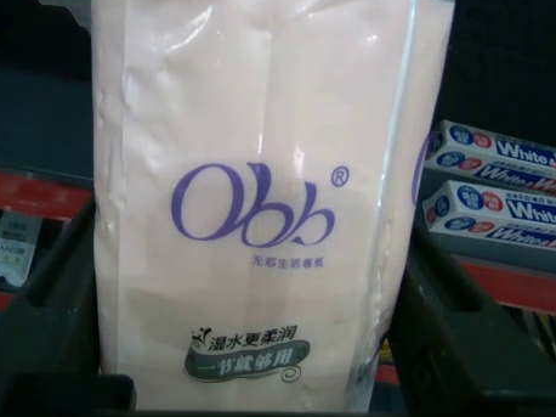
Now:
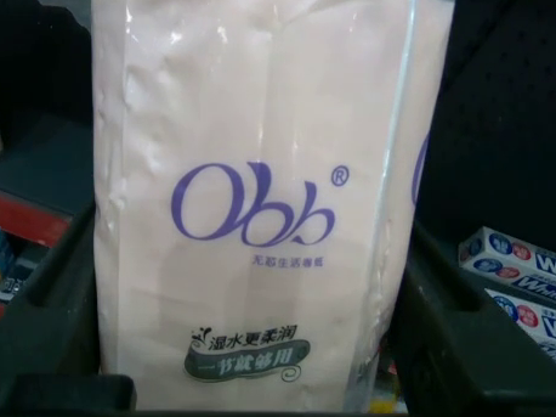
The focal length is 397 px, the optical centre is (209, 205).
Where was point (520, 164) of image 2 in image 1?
[473, 55]
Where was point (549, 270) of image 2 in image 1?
[509, 154]
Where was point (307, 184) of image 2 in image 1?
moved
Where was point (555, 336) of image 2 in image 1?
[519, 216]
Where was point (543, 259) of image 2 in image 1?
[503, 145]
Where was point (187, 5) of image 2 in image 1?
moved
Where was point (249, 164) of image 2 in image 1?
moved
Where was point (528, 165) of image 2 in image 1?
[482, 55]
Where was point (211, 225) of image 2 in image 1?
moved
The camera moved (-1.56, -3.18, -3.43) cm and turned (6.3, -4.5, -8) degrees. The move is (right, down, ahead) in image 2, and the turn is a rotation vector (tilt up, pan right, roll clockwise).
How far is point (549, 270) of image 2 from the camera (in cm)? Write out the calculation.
Same point in image 1: (509, 154)
Lens distortion: small
Without the rotation = (509, 154) rotated by (-6.3, 4.5, 8) degrees = (562, 243)
Shift in y = 243 − 270 = -27 px
Pixels from centre = 243 − 205 = 38 px
Depth = (focal length × move down − pixels from centre × move ahead) ÷ shift = (397 × (-3.18) − 38 × (-3.43)) ÷ (-27) = (-1262.46 − (-130.34)) ÷ (-27) = -1132.12 ÷ (-27) = 41.9 cm
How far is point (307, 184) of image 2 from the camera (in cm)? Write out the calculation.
Same point in image 1: it moved, so can't triangulate
Depth by eye ≈ 7.3 cm
